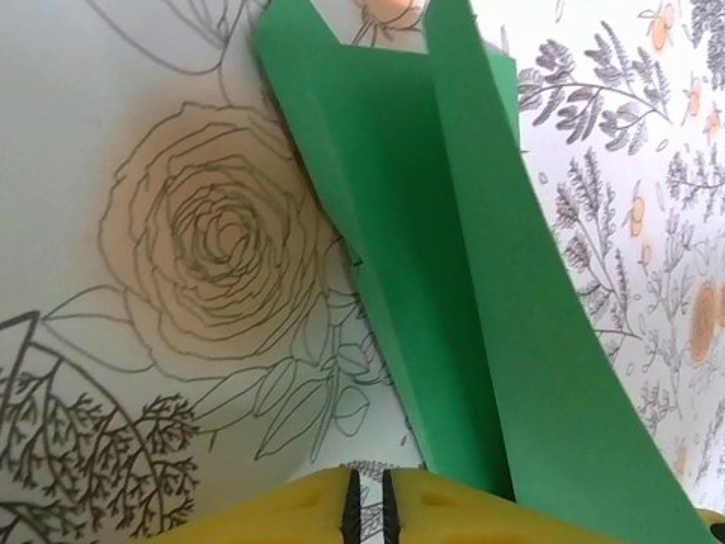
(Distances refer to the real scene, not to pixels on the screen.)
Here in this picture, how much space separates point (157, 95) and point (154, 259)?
22 mm

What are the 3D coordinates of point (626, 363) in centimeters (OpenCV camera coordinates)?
(9.4, 3.3, 20.9)

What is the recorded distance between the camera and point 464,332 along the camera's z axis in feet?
0.391

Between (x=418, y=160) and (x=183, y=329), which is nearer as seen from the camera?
(x=183, y=329)

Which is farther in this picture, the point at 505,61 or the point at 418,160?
the point at 505,61

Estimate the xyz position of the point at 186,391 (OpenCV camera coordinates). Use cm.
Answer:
(-2.6, 1.7, 8.5)

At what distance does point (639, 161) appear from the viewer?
0.652ft

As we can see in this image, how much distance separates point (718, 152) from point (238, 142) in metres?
0.254

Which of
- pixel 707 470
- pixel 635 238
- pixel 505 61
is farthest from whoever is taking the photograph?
pixel 707 470

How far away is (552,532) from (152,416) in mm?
54

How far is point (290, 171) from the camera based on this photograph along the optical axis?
0.095m

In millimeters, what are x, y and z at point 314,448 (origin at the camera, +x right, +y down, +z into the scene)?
(-9, 32, 105)

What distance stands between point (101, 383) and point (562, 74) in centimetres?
13.5

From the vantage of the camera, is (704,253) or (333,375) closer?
(333,375)

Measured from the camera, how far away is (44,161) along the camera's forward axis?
0.226 feet

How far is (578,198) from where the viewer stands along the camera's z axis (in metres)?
0.168

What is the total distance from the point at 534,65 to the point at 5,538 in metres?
0.141

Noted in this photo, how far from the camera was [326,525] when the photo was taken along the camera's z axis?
0.071m

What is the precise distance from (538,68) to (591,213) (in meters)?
0.051

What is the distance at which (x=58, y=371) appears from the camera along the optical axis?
0.237 ft

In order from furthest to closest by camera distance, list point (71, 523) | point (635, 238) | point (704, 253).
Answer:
point (704, 253) → point (635, 238) → point (71, 523)

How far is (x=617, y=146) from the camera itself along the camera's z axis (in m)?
0.184

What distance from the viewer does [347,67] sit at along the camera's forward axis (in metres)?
0.096
